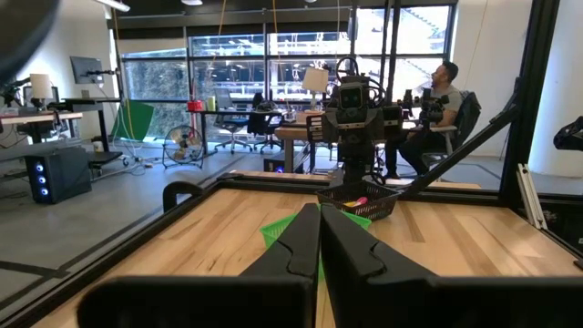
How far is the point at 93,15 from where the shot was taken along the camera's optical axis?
4382mm

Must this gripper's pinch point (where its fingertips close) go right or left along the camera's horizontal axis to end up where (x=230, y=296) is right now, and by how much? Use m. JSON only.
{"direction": "left", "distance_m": 0.018}

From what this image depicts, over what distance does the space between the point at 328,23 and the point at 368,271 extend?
4919 millimetres

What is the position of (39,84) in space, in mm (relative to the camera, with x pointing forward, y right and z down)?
(3063, -2664, -868)

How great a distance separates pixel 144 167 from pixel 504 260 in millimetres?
4652

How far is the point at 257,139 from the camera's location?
5028 mm

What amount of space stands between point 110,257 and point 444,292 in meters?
0.525

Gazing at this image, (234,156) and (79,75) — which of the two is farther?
(234,156)

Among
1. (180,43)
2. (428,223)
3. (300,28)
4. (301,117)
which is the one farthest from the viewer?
(180,43)

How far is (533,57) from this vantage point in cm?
60.3

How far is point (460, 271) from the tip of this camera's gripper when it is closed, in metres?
0.433

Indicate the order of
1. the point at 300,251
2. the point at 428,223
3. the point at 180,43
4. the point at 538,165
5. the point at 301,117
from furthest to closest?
the point at 180,43
the point at 538,165
the point at 301,117
the point at 428,223
the point at 300,251

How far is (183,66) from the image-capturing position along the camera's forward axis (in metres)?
4.915

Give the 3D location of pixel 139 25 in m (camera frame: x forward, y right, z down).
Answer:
(4.895, -2.573, -2.361)

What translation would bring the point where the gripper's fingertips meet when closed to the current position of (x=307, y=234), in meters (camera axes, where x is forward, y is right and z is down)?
(-0.031, -0.006, -0.001)

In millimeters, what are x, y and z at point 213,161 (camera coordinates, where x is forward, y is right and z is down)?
(4635, -1254, -82)

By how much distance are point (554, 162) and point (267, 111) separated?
3784mm

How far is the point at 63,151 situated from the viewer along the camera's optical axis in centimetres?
302.7

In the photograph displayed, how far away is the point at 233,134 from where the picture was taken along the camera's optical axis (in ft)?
16.249

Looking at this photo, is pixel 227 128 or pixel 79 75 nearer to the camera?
pixel 79 75

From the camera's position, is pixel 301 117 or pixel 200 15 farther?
pixel 200 15

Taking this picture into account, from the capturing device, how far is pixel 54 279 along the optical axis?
179.0 centimetres

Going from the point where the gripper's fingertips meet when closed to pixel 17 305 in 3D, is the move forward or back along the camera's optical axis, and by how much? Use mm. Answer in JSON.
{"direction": "forward", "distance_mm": 239}

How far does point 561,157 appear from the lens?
11.401 feet

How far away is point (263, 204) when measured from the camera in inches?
27.77

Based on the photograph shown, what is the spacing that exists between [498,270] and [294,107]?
4.462 metres

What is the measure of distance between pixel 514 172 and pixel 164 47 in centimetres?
538.9
